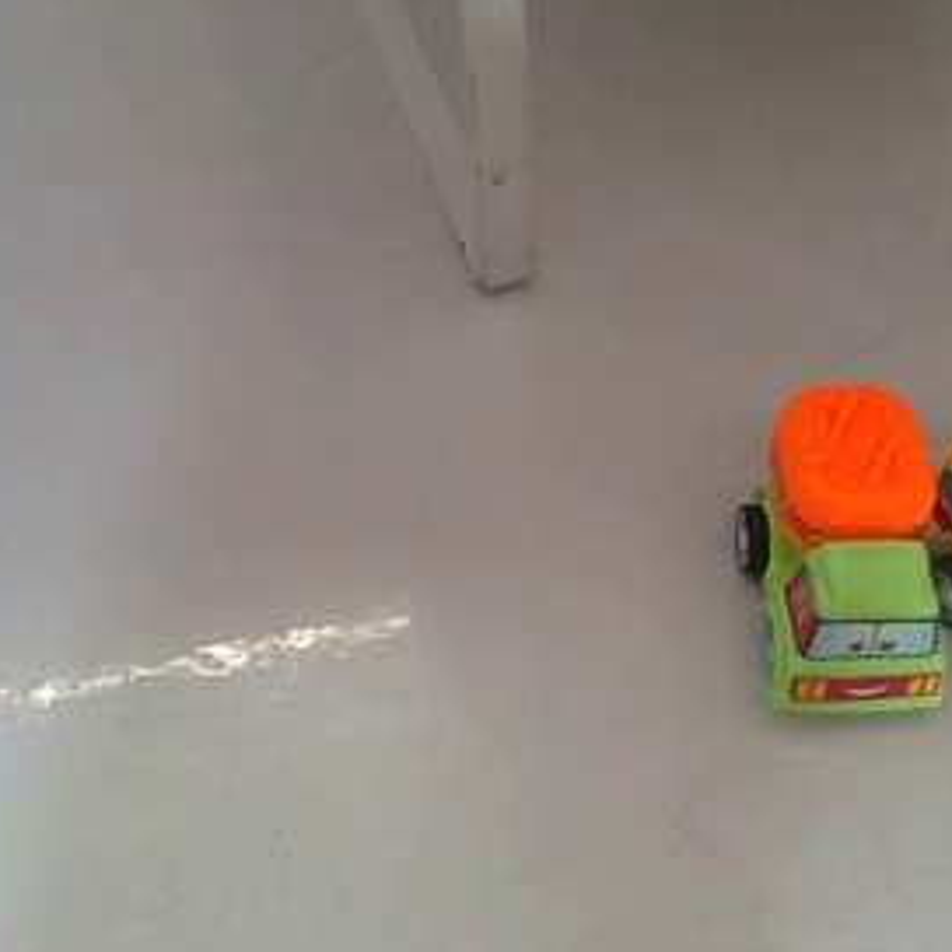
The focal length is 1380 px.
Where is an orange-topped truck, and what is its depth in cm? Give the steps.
Pixel: (859, 547)
Edge pixels: (839, 387), (861, 711)
Size in pixels = √((861 - 839)² + (711 - 387)²) = 325 px
Physical size ≈ 5.5 cm
Distance = focal length · physical size / size in pixels = 1380 · 5.5 / 325 = 23.4 cm
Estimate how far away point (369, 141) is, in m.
0.34
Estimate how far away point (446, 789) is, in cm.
23.3
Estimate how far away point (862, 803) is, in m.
0.23
